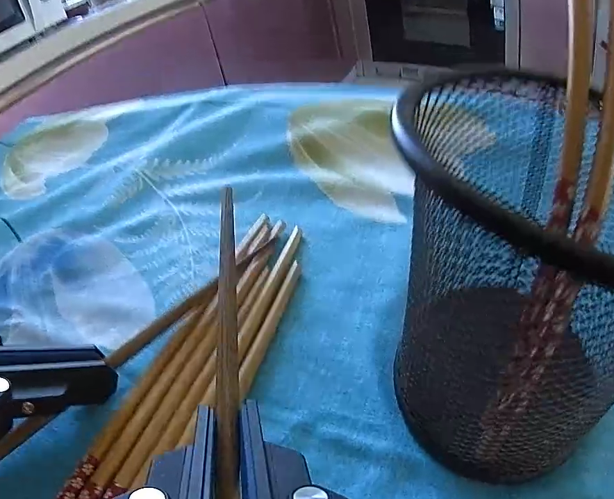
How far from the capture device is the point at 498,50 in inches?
76.28

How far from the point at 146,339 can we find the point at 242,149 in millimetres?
152

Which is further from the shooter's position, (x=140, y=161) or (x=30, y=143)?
(x=30, y=143)

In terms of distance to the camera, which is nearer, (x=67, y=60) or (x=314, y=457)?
(x=314, y=457)

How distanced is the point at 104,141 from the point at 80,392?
0.849 feet

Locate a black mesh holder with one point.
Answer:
[553,319]

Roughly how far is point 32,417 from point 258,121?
24.0 cm

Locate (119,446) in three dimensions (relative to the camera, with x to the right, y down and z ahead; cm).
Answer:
(-6.5, 6.9, 12.8)

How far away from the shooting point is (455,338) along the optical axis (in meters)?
0.103

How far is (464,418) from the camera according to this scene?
0.366ft

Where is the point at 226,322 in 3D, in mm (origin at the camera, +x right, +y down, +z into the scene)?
(-28, 26, 146)

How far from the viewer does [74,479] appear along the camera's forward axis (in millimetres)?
115

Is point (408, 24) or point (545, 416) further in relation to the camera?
point (408, 24)

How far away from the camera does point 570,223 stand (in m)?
0.103

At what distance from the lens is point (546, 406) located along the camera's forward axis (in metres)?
0.091

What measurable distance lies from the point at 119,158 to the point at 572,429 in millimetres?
320

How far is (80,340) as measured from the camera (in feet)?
0.578

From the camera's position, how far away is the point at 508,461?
0.108 meters
